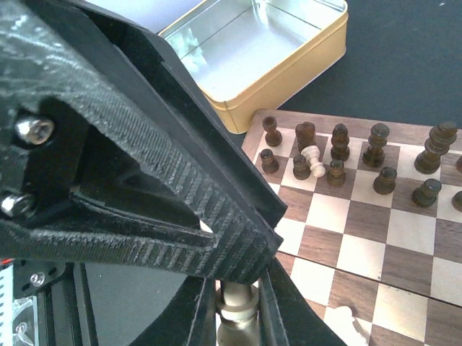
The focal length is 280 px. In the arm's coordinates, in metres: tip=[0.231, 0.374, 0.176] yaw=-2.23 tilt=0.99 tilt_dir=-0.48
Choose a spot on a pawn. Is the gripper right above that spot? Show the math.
Pawn: at (426, 194)
Where the gripper would land: (236, 271)
Offset right in the picture ≈ 0.112 m
Offset up in the picture ≈ 0.070 m
Picture right, in the arm's axes = (cos(yaw), sin(yaw)) = (cos(-2.23), sin(-2.23)) = (-0.612, -0.790)
Picture up, in the arm's axes = (-sin(yaw), cos(yaw)) = (0.790, -0.612)
Move = offset right · picture right + offset up · picture up = 0.112 · (-0.612, -0.790) + 0.070 · (0.790, -0.612) = (-0.013, -0.131) m
New position = tip + move = (0.231, 0.374) + (-0.013, -0.131) = (0.218, 0.243) m
Length of the move = √((-0.013)² + (-0.131)²) = 0.132 m
Lined up (within 0.02 m)? 0.132 ≥ 0.02, so no
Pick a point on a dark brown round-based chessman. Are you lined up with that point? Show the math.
Dark brown round-based chessman: at (273, 137)
Where the gripper would land: (236, 271)
Offset right in the picture ≈ 0.004 m
Offset up in the picture ≈ 0.147 m
Picture right, in the arm's axes = (cos(yaw), sin(yaw)) = (cos(-2.23), sin(-2.23)) = (-0.612, -0.790)
Picture up, in the arm's axes = (-sin(yaw), cos(yaw)) = (0.790, -0.612)
Move = offset right · picture right + offset up · picture up = 0.004 · (-0.612, -0.790) + 0.147 · (0.790, -0.612) = (0.114, -0.093) m
New position = tip + move = (0.231, 0.374) + (0.114, -0.093) = (0.345, 0.281) m
Length of the move = √(0.114² + (-0.093)²) = 0.147 m
Lined up (within 0.02 m)? 0.147 ≥ 0.02, so no
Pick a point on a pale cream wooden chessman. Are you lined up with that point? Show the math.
Pale cream wooden chessman: at (312, 153)
Where the gripper would land: (236, 271)
Offset right in the picture ≈ 0.037 m
Offset up in the picture ≈ 0.122 m
Picture right, in the arm's axes = (cos(yaw), sin(yaw)) = (cos(-2.23), sin(-2.23)) = (-0.612, -0.790)
Picture up, in the arm's axes = (-sin(yaw), cos(yaw)) = (0.790, -0.612)
Move = offset right · picture right + offset up · picture up = 0.037 · (-0.612, -0.790) + 0.122 · (0.790, -0.612) = (0.074, -0.104) m
New position = tip + move = (0.231, 0.374) + (0.074, -0.104) = (0.305, 0.270) m
Length of the move = √(0.074² + (-0.104)²) = 0.128 m
Lined up (within 0.02 m)? 0.128 ≥ 0.02, so no
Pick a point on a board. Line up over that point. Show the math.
Board: at (364, 250)
Where the gripper would land: (236, 271)
Offset right in the picture ≈ 0.065 m
Offset up in the picture ≈ 0.037 m
Picture right, in the arm's axes = (cos(yaw), sin(yaw)) = (cos(-2.23), sin(-2.23)) = (-0.612, -0.790)
Picture up, in the arm's axes = (-sin(yaw), cos(yaw)) = (0.790, -0.612)
Move = offset right · picture right + offset up · picture up = 0.065 · (-0.612, -0.790) + 0.037 · (0.790, -0.612) = (-0.011, -0.074) m
New position = tip + move = (0.231, 0.374) + (-0.011, -0.074) = (0.220, 0.300) m
Length of the move = √((-0.011)² + (-0.074)²) = 0.075 m
Lined up before moving (within 0.02 m)? 0.075 ≥ 0.02, so no
